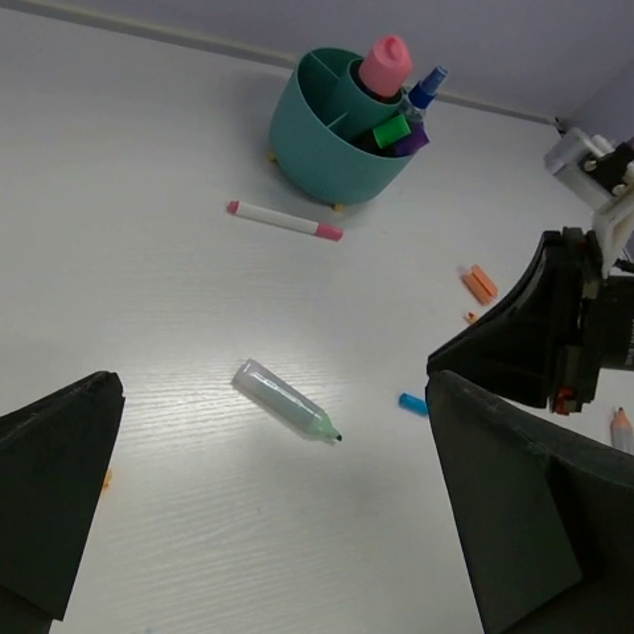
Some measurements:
Q1. quick check: the green marker at (255, 382) left or right of the tool tip
A1. Hmm, left.

Q2. Looking at the image, does the blue cap at (423, 93) sit to the right of the end effector?
A2. Yes

Q3. Depth to the blue cap at (423, 93), please.
A3. Maybe 49.1 centimetres.

Q4. Is the gripper going to be short of the green marker at (255, 382) even after moving 20 centimetres in the direction it points?
A4. No

